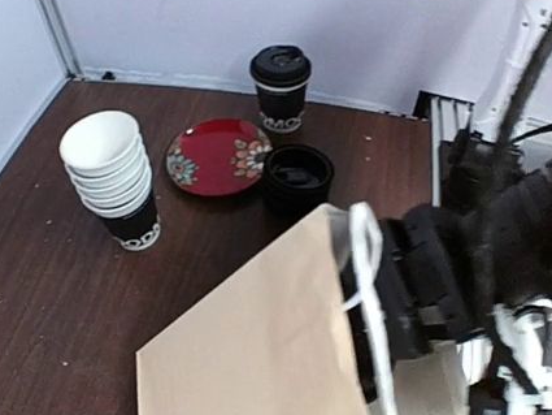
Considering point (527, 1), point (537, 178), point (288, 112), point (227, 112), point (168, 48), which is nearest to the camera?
point (537, 178)

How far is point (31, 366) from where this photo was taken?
0.46m

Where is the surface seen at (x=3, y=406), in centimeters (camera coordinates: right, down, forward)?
(-33.4, 24.3, 42.6)

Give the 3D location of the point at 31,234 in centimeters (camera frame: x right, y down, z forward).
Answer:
(-36.2, 3.8, 57.8)

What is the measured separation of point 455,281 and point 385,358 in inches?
1.90

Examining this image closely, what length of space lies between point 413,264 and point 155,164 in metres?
0.52

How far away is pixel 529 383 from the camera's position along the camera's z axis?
178 millimetres

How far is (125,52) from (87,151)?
1.459 feet

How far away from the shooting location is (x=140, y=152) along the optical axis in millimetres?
453

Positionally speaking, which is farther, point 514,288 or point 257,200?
point 257,200

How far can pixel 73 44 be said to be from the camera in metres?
0.80

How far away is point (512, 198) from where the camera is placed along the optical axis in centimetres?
18.9

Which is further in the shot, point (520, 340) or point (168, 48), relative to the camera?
point (168, 48)

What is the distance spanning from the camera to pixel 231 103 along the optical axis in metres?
0.73

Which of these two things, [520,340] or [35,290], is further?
[35,290]

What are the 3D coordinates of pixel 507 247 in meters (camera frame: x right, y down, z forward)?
(0.107, 0.018, 0.183)

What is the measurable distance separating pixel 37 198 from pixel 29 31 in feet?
1.12

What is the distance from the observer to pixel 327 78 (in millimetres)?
764

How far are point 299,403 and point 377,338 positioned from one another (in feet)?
0.18

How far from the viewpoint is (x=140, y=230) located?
526 millimetres

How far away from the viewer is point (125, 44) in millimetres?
784

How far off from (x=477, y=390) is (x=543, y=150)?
60.9 cm

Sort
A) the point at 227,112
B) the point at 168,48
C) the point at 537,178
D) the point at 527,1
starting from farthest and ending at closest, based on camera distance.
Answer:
the point at 168,48, the point at 227,112, the point at 527,1, the point at 537,178
